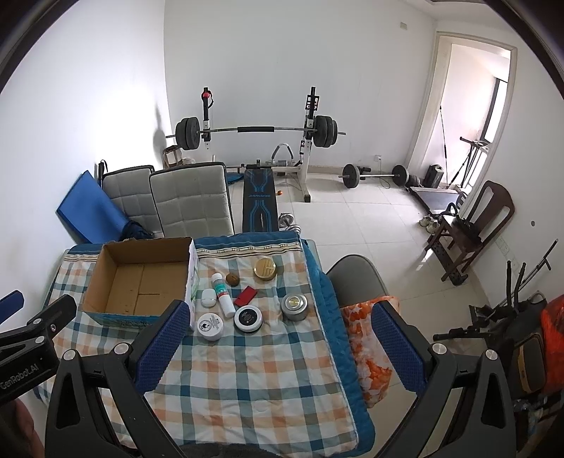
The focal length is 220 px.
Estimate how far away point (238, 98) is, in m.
1.886
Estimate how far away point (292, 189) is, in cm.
236.0
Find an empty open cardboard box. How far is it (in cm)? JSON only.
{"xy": [139, 282], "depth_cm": 59.9}
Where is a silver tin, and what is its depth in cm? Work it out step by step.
Position in the image: (294, 307)
Endpoints: (293, 294), (295, 321)
Size in pixels = √((295 − 293)² + (321 − 294)²) = 27 px
Physical size ≈ 7.4 cm
Depth = focal length × physical size / size in pixels = 220 × 7.4 / 27 = 60.3 cm
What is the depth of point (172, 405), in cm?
36.1
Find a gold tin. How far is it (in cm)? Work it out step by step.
Position in the image: (265, 268)
Endpoints: (261, 258), (268, 280)
Size in pixels = √((268 − 261)² + (280 − 258)²) = 23 px
Physical size ≈ 7.1 cm
Depth = focal length × physical size / size in pixels = 220 × 7.1 / 23 = 67.9 cm
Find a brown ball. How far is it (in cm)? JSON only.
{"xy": [232, 279], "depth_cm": 62.9}
